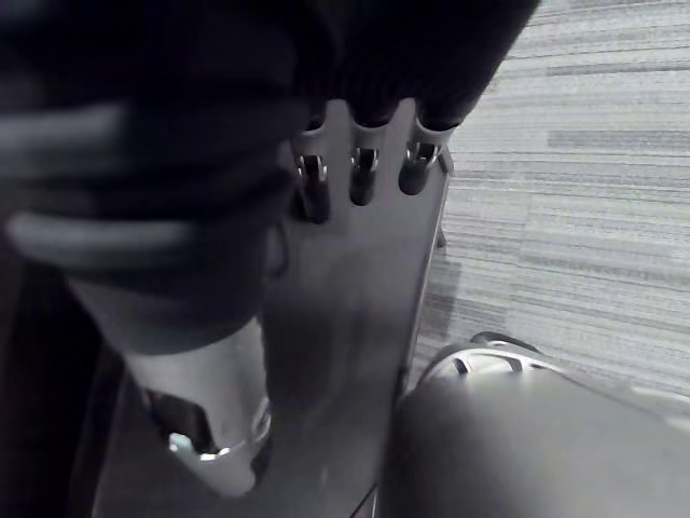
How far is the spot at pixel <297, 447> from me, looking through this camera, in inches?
About 7.1 in.
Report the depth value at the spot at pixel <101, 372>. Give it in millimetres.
It's 82 mm away.
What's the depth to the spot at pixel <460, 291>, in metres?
Approximately 0.657 m.
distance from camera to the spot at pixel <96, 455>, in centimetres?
Around 8.9 cm.
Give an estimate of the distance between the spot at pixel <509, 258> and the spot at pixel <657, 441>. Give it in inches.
Close to 20.2 in.
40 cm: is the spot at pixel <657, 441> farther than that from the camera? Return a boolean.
False
